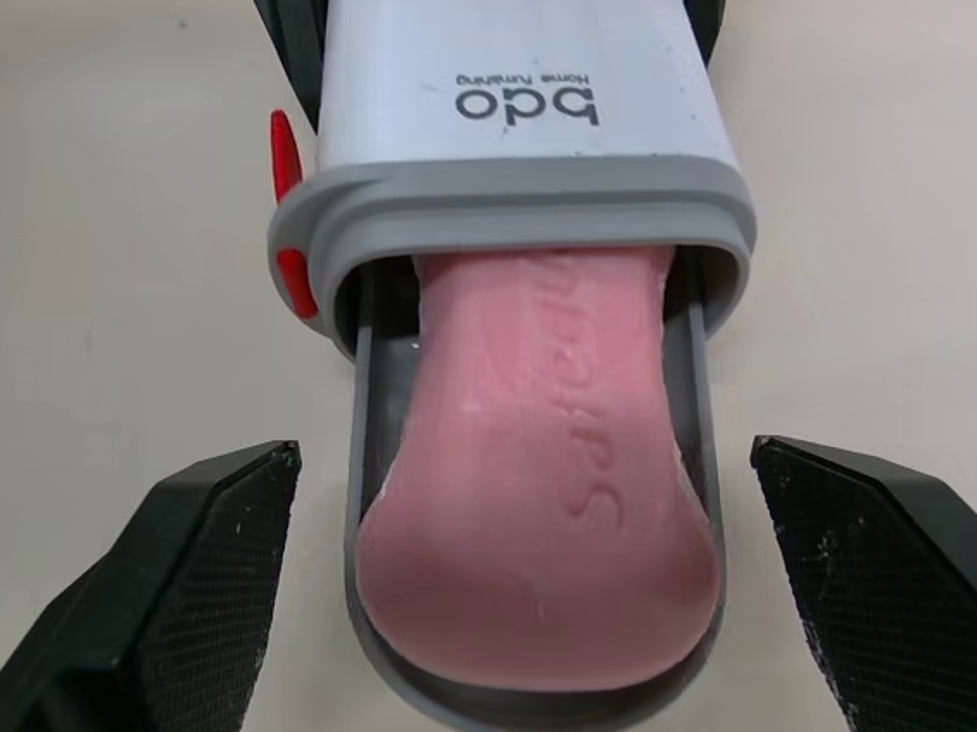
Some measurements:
What distance is the pink soap from the camera at in cm?
=> 8.6 cm
How long does the pink soap measure from end to end in cm?
=> 6.2 cm
Estimate the pink soap's real width, not how big it looks in the image. In cm, please.
=> 4.0 cm
